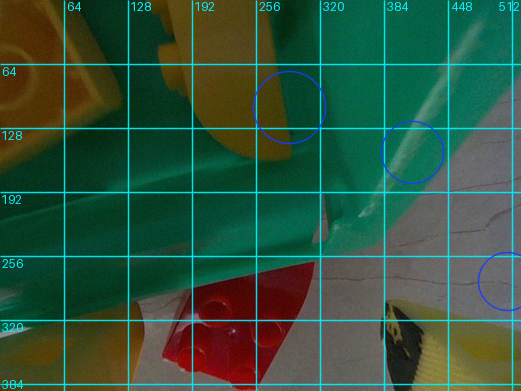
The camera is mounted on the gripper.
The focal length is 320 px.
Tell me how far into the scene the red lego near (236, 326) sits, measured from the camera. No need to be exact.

91 mm

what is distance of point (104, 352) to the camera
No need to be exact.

72 mm

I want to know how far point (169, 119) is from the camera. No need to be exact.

94 mm

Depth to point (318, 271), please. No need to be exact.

112 mm

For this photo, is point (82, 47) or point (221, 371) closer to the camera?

Point (82, 47)

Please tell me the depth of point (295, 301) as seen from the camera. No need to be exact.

94 mm

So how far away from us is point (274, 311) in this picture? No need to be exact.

91 mm

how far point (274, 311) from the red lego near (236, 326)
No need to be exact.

12 mm

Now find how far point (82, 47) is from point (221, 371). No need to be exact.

94 mm

